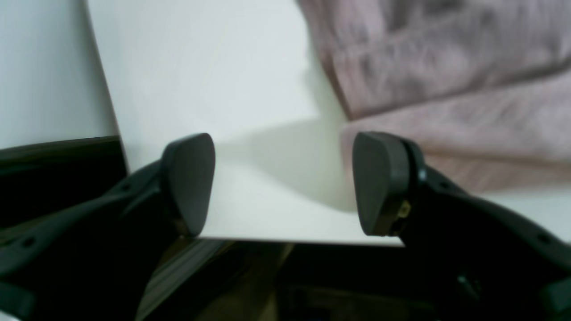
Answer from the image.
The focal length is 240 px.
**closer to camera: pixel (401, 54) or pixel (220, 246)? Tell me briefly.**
Of pixel (401, 54) and pixel (220, 246), the lower depth value goes to pixel (401, 54).

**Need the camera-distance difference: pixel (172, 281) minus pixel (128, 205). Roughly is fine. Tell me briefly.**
Depth-wise, pixel (172, 281) exceeds pixel (128, 205) by 494 millimetres.

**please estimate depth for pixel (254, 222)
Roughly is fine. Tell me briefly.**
In camera coordinates, pixel (254, 222) has a depth of 272 millimetres.

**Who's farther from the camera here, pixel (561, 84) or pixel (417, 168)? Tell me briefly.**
Of the pair pixel (561, 84) and pixel (417, 168), the one farther out is pixel (561, 84).

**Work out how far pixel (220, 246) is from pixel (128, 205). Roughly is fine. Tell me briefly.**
The distance of pixel (220, 246) from pixel (128, 205) is about 701 millimetres.

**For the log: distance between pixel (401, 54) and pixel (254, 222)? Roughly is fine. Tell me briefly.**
The distance from pixel (401, 54) to pixel (254, 222) is 215 millimetres.

